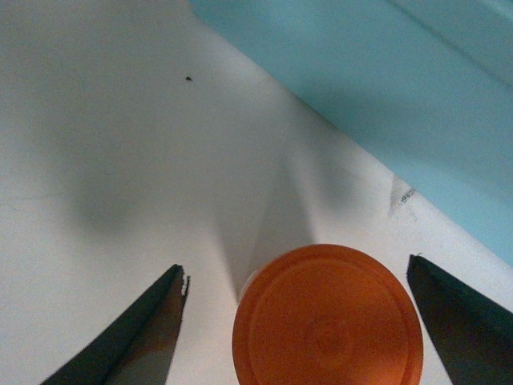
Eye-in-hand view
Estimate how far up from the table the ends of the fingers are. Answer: 2.4 inches
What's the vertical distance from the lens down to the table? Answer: 6.4 inches
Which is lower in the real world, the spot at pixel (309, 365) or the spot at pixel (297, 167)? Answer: The spot at pixel (297, 167)
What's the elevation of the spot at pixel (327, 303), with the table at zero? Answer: 3.1 inches
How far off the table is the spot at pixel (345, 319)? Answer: 3.1 inches
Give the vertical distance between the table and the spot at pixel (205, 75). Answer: 0.0 inches
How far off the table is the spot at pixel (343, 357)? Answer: 3.1 inches
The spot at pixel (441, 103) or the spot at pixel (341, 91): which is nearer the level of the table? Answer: The spot at pixel (341, 91)
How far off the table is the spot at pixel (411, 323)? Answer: 3.2 inches
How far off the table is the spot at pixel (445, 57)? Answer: 3.3 inches
